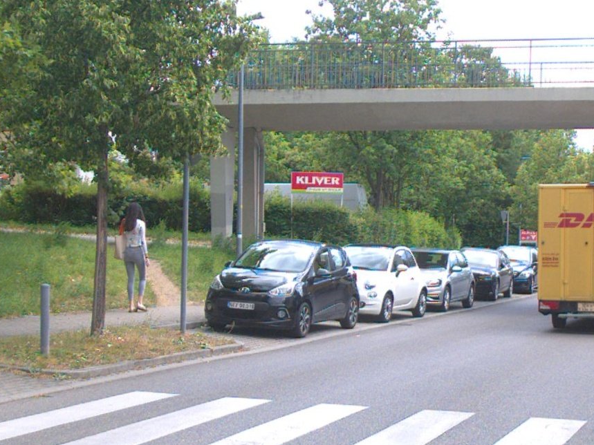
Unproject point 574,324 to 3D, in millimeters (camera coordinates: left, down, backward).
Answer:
(-5753, 2015, -22835)

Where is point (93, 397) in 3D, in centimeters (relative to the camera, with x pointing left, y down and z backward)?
(192, 158, -1061)

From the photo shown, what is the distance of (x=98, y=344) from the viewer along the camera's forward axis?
45.5 ft

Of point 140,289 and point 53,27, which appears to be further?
point 140,289

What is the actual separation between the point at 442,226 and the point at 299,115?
107 ft

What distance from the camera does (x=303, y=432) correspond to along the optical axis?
28.6 feet

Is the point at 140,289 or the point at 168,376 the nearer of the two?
the point at 168,376

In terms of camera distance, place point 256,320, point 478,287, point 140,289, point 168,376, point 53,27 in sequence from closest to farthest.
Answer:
1. point 168,376
2. point 53,27
3. point 256,320
4. point 140,289
5. point 478,287

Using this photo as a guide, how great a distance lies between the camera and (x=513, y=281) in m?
35.9

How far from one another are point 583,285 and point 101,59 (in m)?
10.8

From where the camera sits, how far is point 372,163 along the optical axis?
42.5 metres

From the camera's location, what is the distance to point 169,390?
449 inches

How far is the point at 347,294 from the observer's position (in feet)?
64.1

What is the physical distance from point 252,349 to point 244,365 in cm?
193

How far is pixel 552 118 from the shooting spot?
98.0ft

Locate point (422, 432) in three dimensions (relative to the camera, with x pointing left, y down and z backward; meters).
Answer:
(-0.99, 1.58, -8.75)

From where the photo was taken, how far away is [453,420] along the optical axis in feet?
30.5

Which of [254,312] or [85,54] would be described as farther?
[254,312]

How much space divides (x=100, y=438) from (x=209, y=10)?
6.71 m

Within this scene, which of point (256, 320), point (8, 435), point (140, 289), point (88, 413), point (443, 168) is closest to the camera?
point (8, 435)

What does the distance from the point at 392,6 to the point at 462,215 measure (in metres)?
20.8

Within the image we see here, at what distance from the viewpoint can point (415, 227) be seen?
5020cm

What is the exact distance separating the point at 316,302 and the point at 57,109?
18.5 ft
